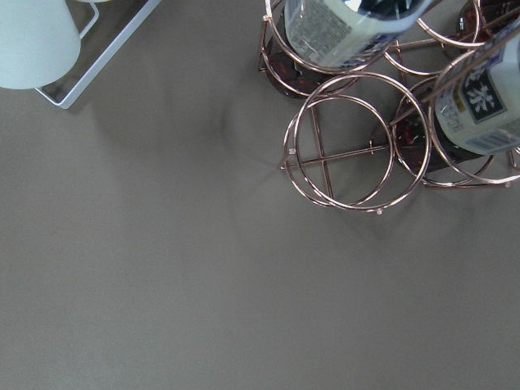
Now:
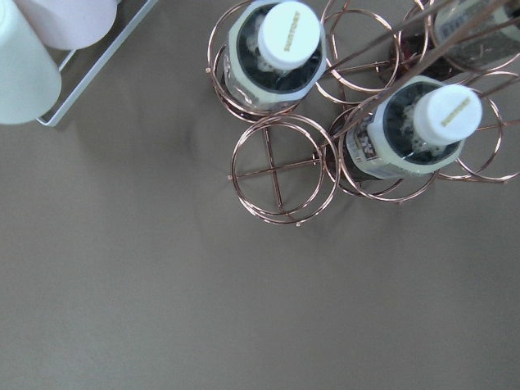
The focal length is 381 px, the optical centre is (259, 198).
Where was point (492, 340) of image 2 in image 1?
out of view
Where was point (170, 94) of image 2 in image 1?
[203, 72]
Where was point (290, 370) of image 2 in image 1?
out of view
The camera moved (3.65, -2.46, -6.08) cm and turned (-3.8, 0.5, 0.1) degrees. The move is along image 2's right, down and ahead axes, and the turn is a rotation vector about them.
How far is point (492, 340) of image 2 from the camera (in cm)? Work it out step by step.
Match in image 1: out of view, so can't triangulate
Depth by eye ≈ 38.9 cm
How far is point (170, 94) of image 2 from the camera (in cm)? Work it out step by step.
Match in image 1: (203, 72)
Lens distortion: small
Without the rotation = (203, 72) rotated by (3.8, -0.5, -0.1) degrees = (198, 43)
Disparity in y = 43 - 94 = -51 px
Pixels from centre = 43 - 198 = -155 px
Depth = (focal length × move down - pixels from centre × move ahead) / disparity = (381 × (-2.46) - (-155) × (-6.08)) / (-51) = (-937.26 - 942.4) / (-51) = -1879.66 / (-51) = 36.9 cm
